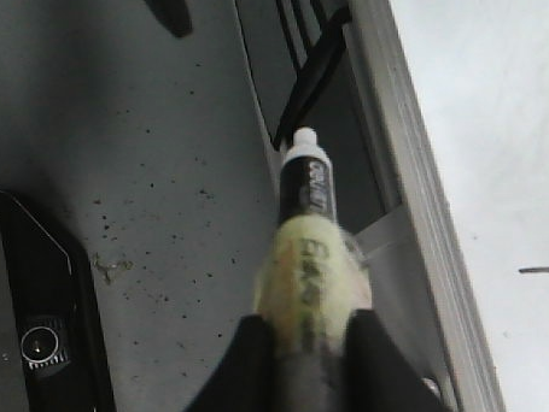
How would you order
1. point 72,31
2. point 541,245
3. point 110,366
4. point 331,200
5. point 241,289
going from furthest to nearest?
point 72,31 > point 241,289 > point 110,366 > point 541,245 > point 331,200

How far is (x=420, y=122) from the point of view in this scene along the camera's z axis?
0.275 meters

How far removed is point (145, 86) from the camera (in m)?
1.155

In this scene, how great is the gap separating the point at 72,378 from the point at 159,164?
1.356 feet

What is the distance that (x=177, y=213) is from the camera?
109.0cm

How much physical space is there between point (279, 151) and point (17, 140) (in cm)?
61.9

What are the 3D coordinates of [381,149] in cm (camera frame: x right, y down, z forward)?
(7.4, -3.8, 40.1)

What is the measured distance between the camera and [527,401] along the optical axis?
9.54 inches

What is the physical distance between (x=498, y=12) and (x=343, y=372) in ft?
0.684

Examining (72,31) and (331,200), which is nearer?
(331,200)

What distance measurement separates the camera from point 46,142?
109.7 centimetres

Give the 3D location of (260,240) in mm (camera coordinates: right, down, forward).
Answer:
(-27, 64, 1099)

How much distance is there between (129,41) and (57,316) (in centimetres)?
56.8

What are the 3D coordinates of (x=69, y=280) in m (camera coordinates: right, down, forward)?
(-0.306, 0.111, 0.907)

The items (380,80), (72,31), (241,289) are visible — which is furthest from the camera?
(72,31)

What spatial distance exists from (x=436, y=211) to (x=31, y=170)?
37.66 inches

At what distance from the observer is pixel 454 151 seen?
265mm

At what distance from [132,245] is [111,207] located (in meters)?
0.079

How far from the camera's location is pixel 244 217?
1.106 metres

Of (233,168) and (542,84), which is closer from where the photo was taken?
(542,84)

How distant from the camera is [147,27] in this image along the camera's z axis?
1188mm

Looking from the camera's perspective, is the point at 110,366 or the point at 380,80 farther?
the point at 110,366

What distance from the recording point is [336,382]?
9.8cm
